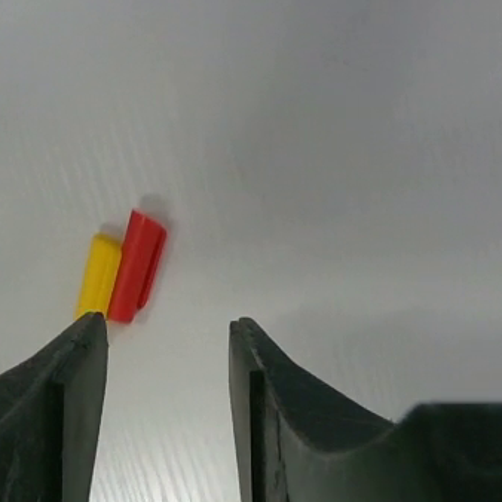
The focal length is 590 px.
Operator: Would the yellow cap at [106, 250] be in the half of this photo touching the neighbouring image if the neighbour went on the right?
Robot: no
Operator: After a pan to centre the red pen cap at [144, 239] that goes twice as far as needed, on which side of centre does the red pen cap at [144, 239] end up, left or right?
Robot: right
